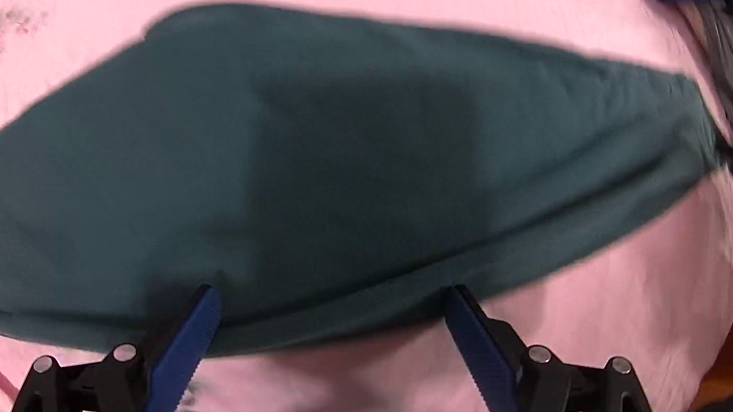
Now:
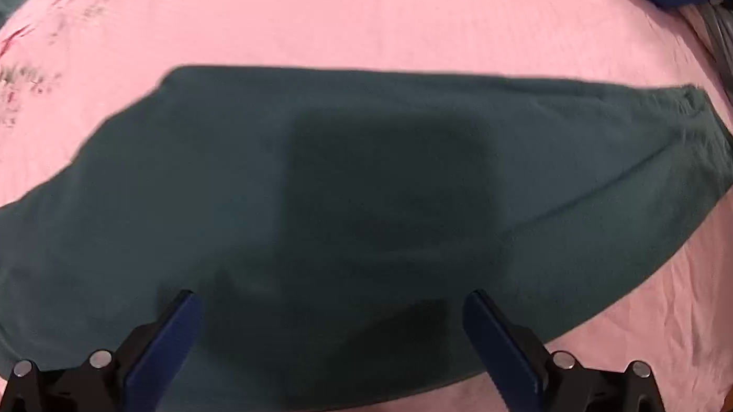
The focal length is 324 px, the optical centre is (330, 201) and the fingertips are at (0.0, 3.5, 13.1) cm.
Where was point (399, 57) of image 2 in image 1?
[389, 2]
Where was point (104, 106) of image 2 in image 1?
[90, 40]
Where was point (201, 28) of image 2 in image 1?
out of view
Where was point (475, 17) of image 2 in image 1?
out of view
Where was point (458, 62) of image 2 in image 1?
[447, 11]
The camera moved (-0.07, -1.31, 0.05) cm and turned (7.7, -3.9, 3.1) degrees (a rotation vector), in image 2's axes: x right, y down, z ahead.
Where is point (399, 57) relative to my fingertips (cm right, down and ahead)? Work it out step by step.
Match in image 1: (389, 2)
Lens distortion: too large to triangulate
Estimated depth ≈ 18.0 cm
Right of the camera ≈ 4.2 cm
Down from the camera ≈ -8.8 cm
Offset = (right, down, depth) − fingertips = (4.2, -8.8, 18.0) − (0.0, 3.5, 13.1) = (4.2, -12.3, 4.9) cm
Is that point where the fingertips would close? no
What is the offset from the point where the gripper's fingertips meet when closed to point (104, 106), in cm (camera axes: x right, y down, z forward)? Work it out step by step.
Match in image 1: (90, 40)
Lens distortion: too large to triangulate
Estimated depth ≈ 19.7 cm
Right of the camera ≈ -17.5 cm
Down from the camera ≈ -7.3 cm
Offset = (right, down, depth) − fingertips = (-17.5, -7.3, 19.7) − (0.0, 3.5, 13.1) = (-17.5, -10.8, 6.6) cm
Is that point where the fingertips would close? no
